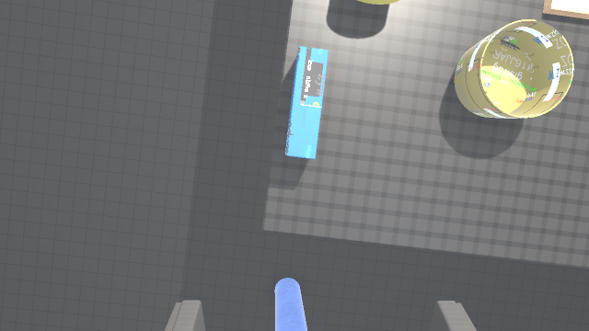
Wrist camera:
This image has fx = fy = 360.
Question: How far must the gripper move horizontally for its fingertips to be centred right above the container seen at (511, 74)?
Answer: 24.8 cm

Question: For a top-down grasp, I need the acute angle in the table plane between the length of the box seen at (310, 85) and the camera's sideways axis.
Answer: 83 degrees

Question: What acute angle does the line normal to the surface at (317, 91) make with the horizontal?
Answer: 90 degrees

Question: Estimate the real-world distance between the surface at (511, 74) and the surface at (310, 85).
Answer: 21.7 cm

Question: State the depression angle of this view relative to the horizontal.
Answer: 85 degrees

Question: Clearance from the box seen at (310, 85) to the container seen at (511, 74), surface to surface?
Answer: 13.6 cm

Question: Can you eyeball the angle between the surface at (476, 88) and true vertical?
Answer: 3 degrees

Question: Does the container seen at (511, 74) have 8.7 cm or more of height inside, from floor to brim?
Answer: Nope

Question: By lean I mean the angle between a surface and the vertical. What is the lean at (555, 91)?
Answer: 3 degrees

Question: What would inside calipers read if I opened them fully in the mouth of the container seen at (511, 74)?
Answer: 8.5 cm

